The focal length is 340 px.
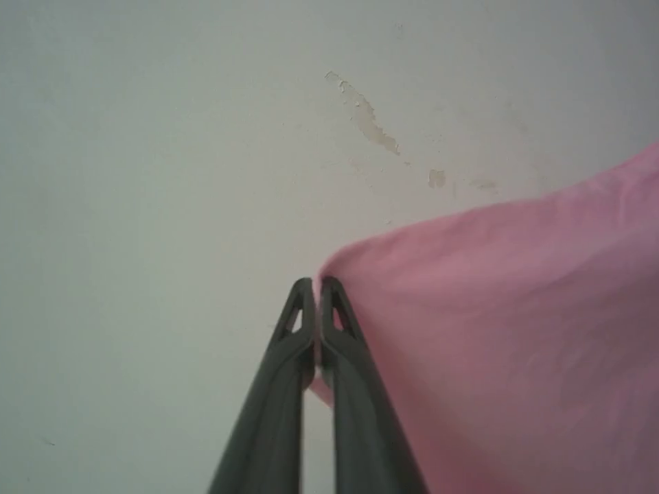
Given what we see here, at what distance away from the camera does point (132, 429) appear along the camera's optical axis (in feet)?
0.786

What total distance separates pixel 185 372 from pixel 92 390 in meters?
0.068

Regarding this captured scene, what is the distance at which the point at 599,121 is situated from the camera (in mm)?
262

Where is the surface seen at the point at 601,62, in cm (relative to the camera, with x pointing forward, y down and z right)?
(26.0, -15.2, 22.5)

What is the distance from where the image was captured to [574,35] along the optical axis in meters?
0.258

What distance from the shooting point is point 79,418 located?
0.774ft

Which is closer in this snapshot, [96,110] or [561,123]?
[96,110]

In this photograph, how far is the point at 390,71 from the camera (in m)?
0.241

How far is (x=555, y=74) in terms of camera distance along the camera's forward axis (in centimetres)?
25.7

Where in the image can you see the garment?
[544,329]

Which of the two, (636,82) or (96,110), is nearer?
(96,110)

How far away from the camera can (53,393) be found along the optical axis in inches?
9.24

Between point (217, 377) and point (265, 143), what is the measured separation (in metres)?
0.173

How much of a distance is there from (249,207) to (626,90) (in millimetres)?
324

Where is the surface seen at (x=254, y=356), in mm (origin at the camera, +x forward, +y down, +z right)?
(247, 80, -55)

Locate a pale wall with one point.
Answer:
(97, 172)

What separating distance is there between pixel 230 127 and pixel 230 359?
0.167 meters

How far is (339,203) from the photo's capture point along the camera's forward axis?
0.813 feet
